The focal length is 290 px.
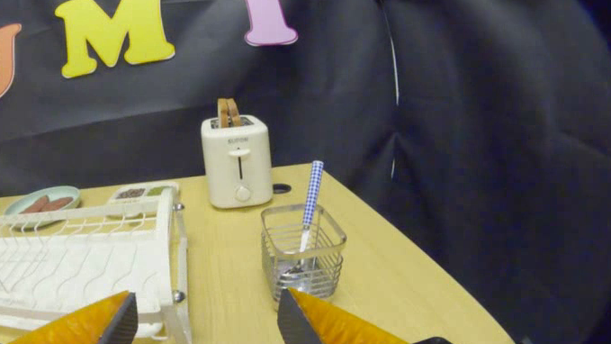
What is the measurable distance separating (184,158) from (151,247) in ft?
1.55

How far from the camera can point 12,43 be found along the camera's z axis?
1.436 feet

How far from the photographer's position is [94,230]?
1.281ft

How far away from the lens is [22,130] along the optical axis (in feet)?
1.78

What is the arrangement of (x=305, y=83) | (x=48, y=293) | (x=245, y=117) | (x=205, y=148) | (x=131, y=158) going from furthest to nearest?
(x=305, y=83) > (x=131, y=158) > (x=245, y=117) > (x=205, y=148) > (x=48, y=293)

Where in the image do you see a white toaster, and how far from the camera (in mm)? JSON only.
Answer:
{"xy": [238, 160], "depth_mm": 495}

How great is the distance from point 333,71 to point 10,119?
104.0 cm

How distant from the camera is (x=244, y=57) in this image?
0.77 m

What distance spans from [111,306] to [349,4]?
106.6cm

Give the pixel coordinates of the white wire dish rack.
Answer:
(51, 270)

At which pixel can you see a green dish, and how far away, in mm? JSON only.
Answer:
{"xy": [41, 201], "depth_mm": 482}

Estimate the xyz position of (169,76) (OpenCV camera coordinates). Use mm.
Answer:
(-357, -312, 703)

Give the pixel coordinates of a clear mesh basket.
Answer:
(302, 261)

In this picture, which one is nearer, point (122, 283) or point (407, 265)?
point (122, 283)

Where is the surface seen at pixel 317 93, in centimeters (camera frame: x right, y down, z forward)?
(4.8, -27.9, 88.3)

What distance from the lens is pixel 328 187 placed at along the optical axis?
0.63 m

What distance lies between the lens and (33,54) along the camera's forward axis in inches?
19.43

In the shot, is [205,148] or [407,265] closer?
[407,265]

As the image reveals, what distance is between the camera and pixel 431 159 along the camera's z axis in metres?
0.85

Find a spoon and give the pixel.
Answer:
[309, 212]

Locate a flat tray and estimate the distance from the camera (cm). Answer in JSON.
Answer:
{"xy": [141, 192], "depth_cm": 58.1}

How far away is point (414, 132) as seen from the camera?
912mm

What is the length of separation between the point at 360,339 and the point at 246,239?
363mm
